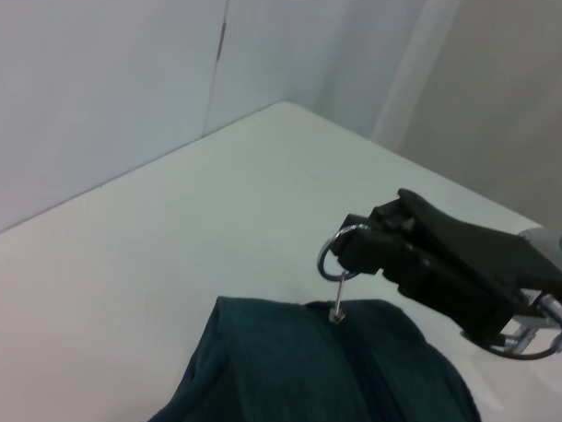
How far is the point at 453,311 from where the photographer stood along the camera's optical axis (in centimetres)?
32.2

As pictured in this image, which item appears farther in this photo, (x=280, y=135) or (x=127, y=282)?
(x=280, y=135)

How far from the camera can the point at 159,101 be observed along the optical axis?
58.3cm

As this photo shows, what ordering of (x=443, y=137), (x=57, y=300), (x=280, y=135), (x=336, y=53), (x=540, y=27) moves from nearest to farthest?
(x=57, y=300) → (x=280, y=135) → (x=336, y=53) → (x=540, y=27) → (x=443, y=137)

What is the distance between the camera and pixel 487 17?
51.76 inches

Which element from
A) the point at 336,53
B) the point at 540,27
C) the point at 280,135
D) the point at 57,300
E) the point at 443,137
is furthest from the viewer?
the point at 443,137

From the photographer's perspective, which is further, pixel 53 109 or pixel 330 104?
pixel 330 104

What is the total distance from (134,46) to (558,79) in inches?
43.42

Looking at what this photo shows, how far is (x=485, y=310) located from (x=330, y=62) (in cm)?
65.3

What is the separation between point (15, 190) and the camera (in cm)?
48.2

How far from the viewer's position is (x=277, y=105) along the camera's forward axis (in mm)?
820

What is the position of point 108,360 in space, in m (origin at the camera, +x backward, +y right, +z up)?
(-0.425, -0.130, -0.113)

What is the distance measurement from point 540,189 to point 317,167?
925mm

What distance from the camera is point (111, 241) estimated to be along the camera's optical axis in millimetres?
522

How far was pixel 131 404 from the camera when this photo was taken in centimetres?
40.2

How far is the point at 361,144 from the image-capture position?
2.608ft

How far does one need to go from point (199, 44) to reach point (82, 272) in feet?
0.860

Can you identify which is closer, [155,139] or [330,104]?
[155,139]

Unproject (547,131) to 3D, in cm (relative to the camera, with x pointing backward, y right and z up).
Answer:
(-135.1, 63.2, 18.9)

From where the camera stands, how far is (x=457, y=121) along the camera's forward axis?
56.92 inches

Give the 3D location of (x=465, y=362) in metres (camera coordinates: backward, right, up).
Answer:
(-0.529, 0.173, -0.142)

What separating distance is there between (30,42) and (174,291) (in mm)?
228

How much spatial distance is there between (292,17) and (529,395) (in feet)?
1.673
